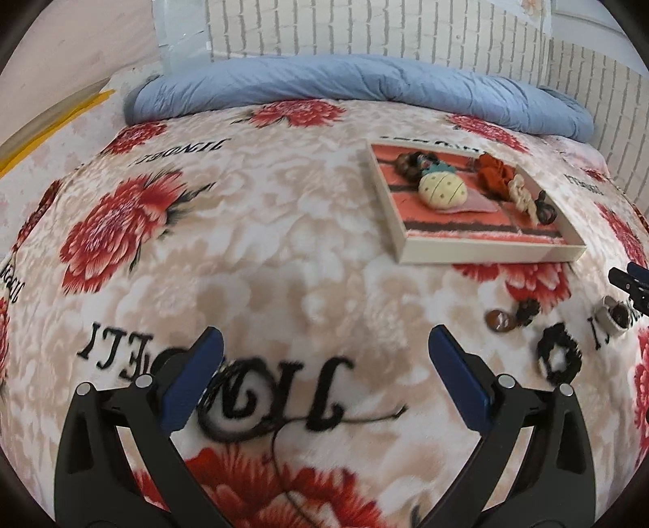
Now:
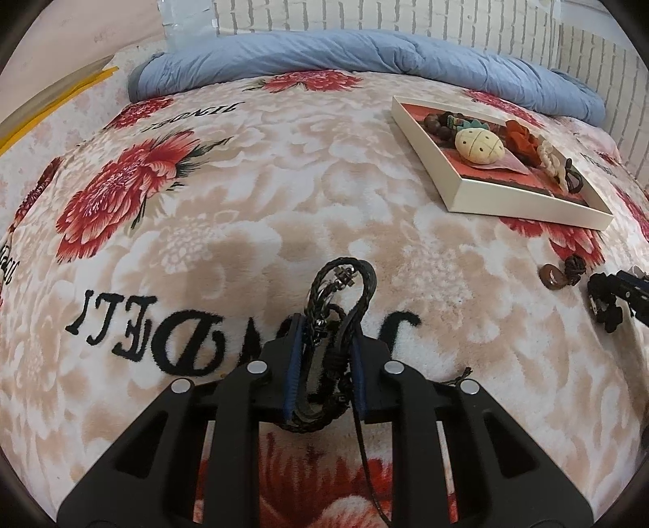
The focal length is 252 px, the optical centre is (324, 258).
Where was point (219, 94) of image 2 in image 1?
[208, 127]
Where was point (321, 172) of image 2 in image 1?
[288, 227]
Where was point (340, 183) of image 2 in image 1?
[302, 240]
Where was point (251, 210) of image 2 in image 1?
[227, 264]
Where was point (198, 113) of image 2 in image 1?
[187, 148]
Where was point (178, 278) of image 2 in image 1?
[169, 320]
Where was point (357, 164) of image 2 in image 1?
[319, 220]
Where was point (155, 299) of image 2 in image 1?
[152, 336]
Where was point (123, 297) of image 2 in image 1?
[125, 333]
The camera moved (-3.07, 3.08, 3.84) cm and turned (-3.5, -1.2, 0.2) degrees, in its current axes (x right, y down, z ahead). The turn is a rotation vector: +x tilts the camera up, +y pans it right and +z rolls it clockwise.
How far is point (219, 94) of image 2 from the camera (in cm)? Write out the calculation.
Same point in image 1: (208, 127)
Lens distortion: too large to triangulate
Depth by eye ≈ 48.9 cm
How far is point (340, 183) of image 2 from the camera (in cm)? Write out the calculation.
Same point in image 1: (302, 240)
Lens distortion: small
With the camera's turn undone = (302, 240) rotated by (3.5, 1.2, -0.2) degrees = (307, 225)
Shift in y = 225 - 183 = 42 px
Pixels from centre = 225 - 258 = -33 px
Depth = (focal length · move down - pixels from centre · move ahead) / shift = (252 · 3.08 - (-33) · 3.84) / 42 = (776.16 - (-126.72)) / 42 = 902.88 / 42 = 21.5 cm
